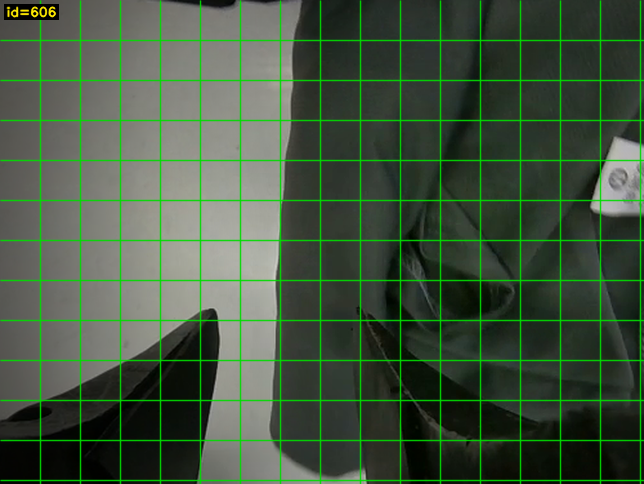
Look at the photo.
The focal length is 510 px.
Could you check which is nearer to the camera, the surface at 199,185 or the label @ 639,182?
The label @ 639,182 is nearer the lens.
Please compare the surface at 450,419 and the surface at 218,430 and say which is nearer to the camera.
Pretty sure it's the surface at 450,419.
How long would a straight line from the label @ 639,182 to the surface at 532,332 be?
The distance is about 6.7 cm.
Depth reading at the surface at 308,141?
The surface at 308,141 sits about 20.1 cm away.
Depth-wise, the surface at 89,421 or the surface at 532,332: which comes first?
Looks like the surface at 89,421.
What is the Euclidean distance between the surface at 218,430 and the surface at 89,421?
Close to 22.0 cm.
